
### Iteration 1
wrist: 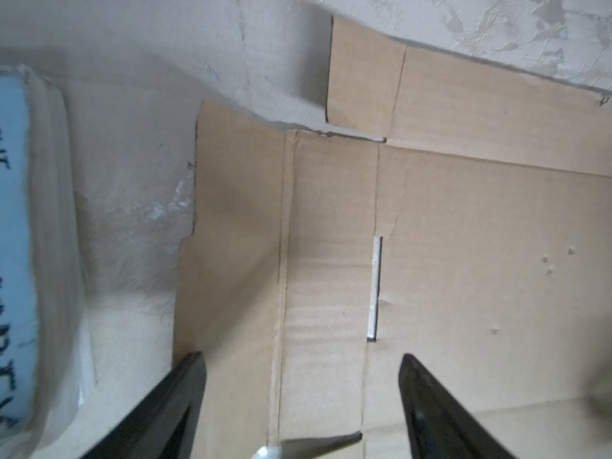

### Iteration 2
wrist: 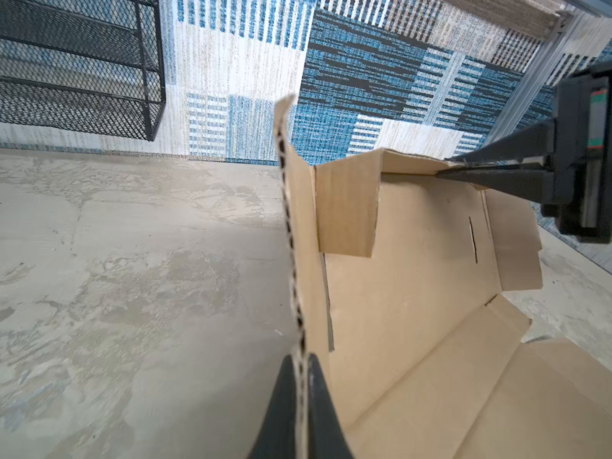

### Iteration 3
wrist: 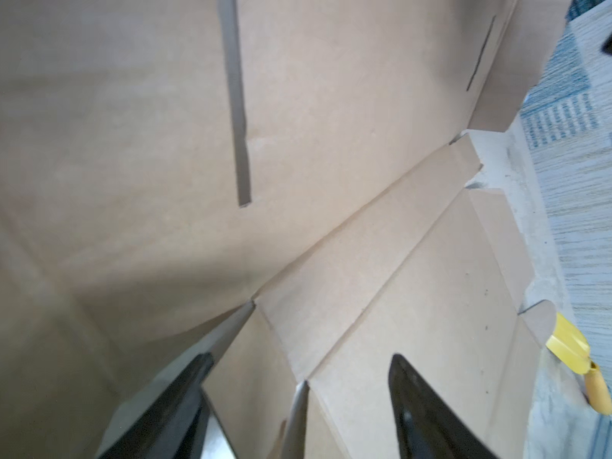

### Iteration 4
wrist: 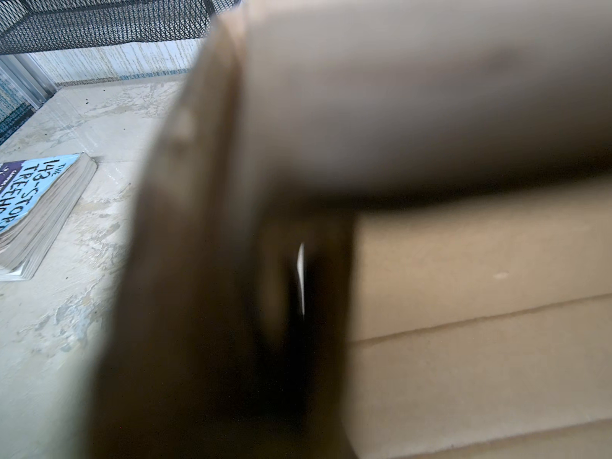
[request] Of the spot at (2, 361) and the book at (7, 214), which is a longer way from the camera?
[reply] book at (7, 214)
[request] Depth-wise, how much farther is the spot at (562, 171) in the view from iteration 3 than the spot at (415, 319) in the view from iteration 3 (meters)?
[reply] 0.331
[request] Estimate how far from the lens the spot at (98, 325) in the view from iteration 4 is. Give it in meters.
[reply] 0.182
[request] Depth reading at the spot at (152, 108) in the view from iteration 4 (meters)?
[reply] 0.340
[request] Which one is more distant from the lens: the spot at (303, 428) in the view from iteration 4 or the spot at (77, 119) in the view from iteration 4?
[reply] spot at (77, 119) in the view from iteration 4
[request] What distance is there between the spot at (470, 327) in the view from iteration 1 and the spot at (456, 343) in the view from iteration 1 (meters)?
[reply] 0.014
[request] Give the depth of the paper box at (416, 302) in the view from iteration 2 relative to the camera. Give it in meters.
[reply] 0.206
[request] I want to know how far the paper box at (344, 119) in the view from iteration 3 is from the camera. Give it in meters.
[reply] 0.126
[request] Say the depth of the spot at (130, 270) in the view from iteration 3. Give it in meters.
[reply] 0.081
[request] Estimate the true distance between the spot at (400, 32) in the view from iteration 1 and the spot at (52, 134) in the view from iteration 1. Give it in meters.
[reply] 0.182
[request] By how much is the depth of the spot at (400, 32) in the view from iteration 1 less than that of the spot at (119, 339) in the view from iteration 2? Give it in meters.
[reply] 0.058
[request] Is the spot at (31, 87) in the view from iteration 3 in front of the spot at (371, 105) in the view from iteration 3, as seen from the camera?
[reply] Yes.
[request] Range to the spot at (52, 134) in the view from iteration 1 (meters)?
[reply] 0.102
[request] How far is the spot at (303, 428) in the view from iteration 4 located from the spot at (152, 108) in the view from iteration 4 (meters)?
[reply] 0.384
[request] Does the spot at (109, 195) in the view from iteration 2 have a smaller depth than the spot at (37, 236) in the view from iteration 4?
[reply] No.
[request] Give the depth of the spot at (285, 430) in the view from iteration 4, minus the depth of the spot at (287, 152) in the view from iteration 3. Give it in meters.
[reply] -0.043
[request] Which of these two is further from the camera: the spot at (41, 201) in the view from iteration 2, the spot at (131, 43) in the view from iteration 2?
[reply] spot at (131, 43) in the view from iteration 2
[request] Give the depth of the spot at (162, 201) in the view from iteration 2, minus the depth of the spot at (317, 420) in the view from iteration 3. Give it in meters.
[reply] 0.214
